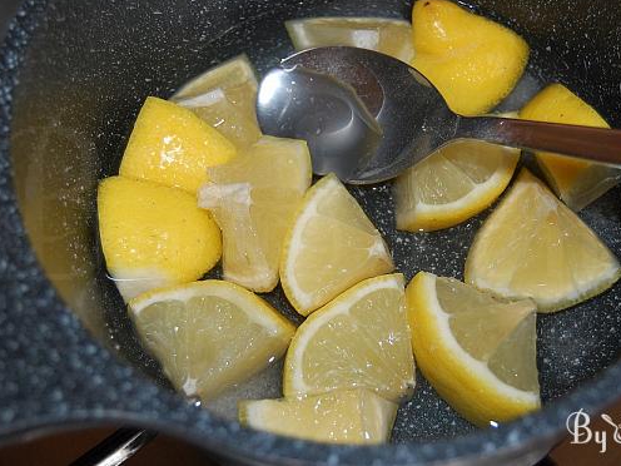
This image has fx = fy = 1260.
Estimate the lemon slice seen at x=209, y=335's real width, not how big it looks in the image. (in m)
0.048m
